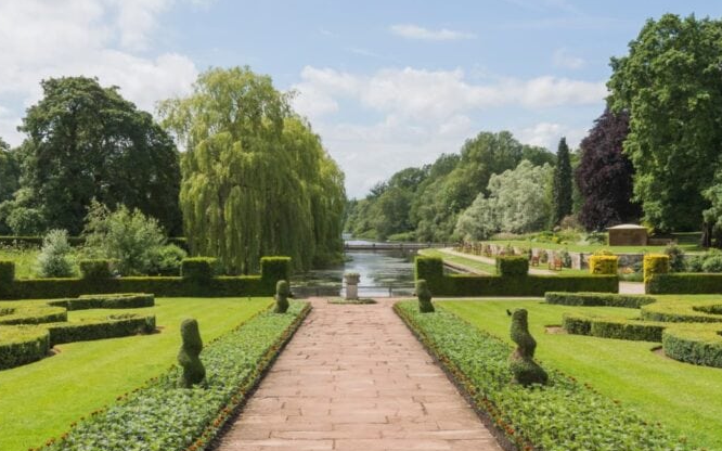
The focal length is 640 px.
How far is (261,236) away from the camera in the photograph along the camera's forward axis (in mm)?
27925

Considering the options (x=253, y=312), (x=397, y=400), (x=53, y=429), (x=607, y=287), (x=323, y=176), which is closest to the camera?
(x=53, y=429)

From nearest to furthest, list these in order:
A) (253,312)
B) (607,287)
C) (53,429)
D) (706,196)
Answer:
(53,429)
(253,312)
(607,287)
(706,196)

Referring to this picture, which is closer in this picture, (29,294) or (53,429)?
(53,429)

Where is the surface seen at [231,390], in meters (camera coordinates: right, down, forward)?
(-1.64, 2.10, 8.27)

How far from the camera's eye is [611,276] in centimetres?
2257

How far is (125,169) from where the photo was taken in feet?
132

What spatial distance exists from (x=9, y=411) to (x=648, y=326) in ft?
37.5

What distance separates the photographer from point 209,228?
27.6m

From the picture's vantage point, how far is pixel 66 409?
8.00 metres

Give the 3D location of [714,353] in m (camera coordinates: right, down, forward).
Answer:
(5.94, 2.16, 10.61)

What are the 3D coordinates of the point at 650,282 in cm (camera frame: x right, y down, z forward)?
(1024, 201, 2240)

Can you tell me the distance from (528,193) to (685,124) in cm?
3475

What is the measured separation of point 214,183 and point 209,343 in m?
16.2

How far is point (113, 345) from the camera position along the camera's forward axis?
43.3ft

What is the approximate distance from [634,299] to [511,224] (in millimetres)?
48252

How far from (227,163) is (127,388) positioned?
1899cm

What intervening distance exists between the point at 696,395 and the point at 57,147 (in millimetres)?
38907

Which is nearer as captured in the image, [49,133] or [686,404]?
[686,404]

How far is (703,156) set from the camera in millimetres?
31878

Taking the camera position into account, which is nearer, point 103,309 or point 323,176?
point 103,309

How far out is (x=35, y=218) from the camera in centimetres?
3893

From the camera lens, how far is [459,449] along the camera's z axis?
666cm
